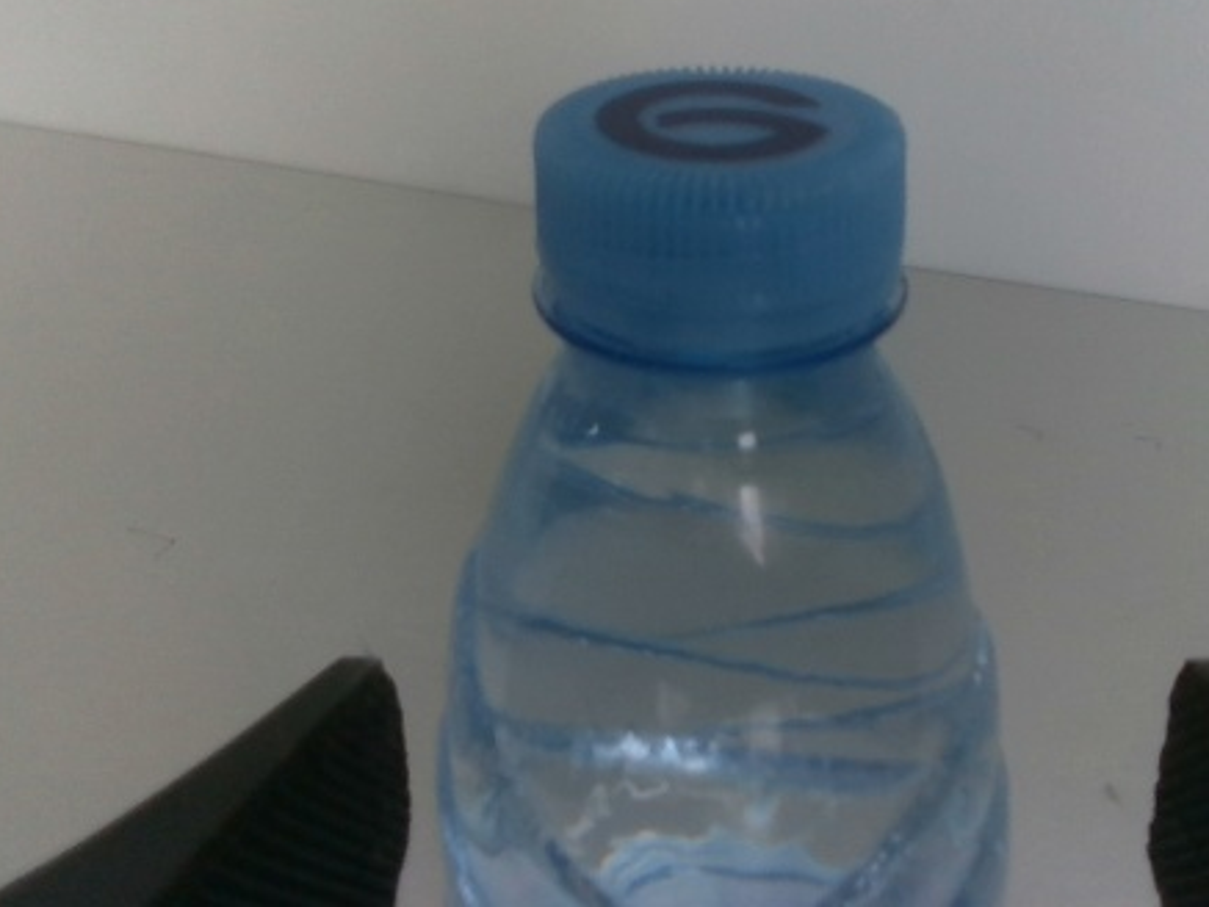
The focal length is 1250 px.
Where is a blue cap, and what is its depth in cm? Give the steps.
Position in the image: (756, 228)
Edges: (538, 218), (903, 218)
Size in the image = 903 - 538 = 365 px
Actual size ≈ 12.8 cm
Depth = focal length · actual size / size in the image = 1250 · 12.8 / 365 = 43.8 cm
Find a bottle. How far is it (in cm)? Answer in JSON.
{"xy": [706, 772], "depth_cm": 26.1}
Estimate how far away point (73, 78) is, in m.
0.519
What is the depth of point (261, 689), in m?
0.276
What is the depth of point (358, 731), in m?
0.105
